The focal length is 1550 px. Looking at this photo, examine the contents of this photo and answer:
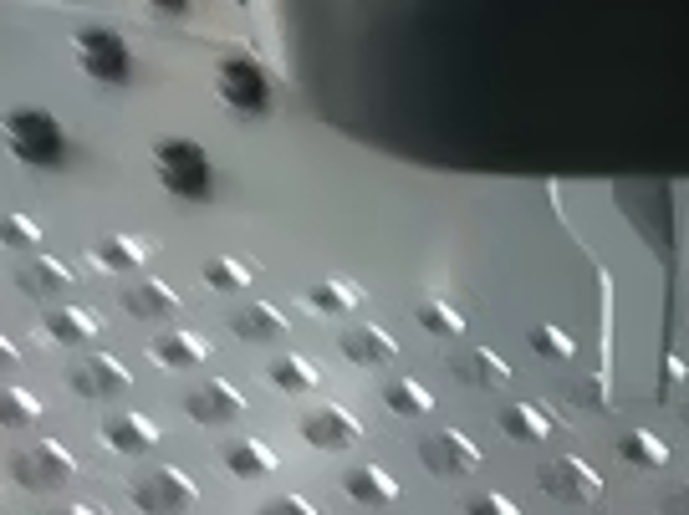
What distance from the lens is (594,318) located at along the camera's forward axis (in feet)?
0.89

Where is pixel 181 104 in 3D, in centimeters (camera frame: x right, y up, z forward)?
(-3.3, 3.1, 32.4)

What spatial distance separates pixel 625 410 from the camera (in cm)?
25.4

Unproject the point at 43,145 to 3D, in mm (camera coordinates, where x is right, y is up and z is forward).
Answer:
(-57, 22, 311)

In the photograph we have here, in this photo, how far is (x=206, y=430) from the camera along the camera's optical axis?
0.26m

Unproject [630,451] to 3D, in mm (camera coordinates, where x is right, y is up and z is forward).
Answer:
(46, -32, 249)

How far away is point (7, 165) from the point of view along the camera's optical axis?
1.017 ft

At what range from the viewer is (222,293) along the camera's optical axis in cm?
28.1

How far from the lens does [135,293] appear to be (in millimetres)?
282

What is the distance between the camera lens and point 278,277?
0.28 meters

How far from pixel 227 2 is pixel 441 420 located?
0.444ft

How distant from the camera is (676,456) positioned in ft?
0.81

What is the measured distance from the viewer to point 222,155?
0.31 m

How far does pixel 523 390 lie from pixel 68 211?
0.09m

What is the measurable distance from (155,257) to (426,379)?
5.8cm

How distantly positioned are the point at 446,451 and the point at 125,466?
50mm
